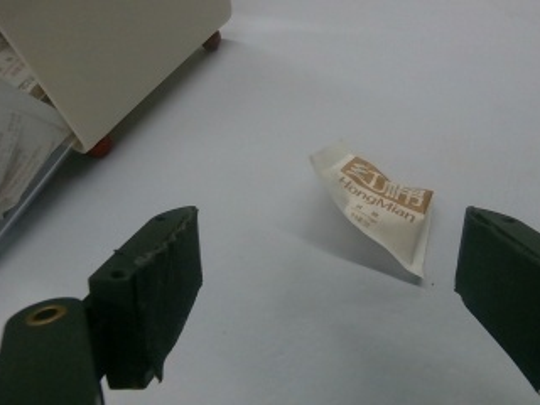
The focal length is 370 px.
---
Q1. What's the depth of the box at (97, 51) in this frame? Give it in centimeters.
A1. 18.8 centimeters

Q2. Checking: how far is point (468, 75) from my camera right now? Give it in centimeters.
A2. 23.0 centimeters

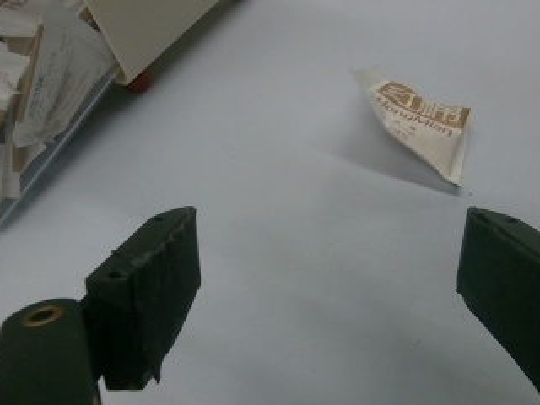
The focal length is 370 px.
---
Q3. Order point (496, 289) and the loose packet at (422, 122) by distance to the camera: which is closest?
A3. point (496, 289)

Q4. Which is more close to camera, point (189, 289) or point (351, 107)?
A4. point (189, 289)

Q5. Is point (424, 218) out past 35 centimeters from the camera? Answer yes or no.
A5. no

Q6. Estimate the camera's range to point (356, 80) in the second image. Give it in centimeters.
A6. 18.7 centimeters

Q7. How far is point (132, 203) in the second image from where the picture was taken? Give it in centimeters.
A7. 17.9 centimeters

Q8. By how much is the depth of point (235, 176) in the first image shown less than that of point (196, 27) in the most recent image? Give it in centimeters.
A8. 6.5 centimeters

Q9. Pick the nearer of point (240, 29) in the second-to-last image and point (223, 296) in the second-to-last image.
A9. point (223, 296) in the second-to-last image

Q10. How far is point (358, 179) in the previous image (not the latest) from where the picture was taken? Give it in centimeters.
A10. 17.1 centimeters

